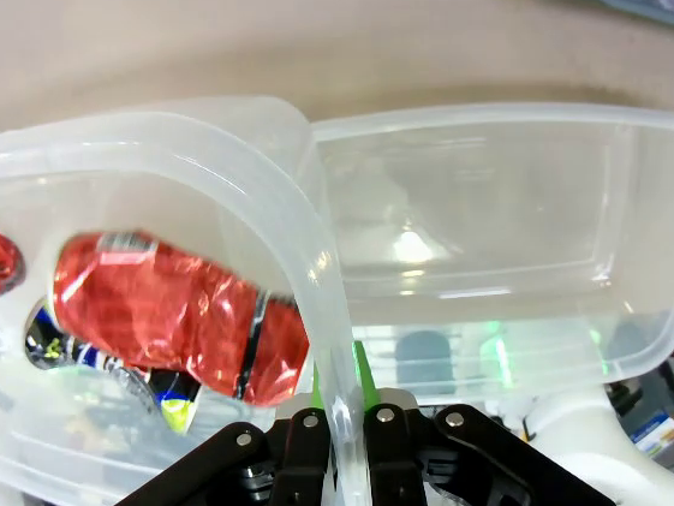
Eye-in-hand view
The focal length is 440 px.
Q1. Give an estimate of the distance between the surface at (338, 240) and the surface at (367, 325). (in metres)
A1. approx. 0.092 m

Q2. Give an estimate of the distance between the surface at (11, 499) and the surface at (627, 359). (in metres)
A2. approx. 0.717 m

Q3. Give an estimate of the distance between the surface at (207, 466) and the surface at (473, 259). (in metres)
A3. approx. 0.307 m

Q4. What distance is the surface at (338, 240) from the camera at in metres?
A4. approx. 0.357 m

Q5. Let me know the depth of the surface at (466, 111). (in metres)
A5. approx. 0.292 m

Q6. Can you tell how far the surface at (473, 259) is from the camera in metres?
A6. approx. 0.356 m

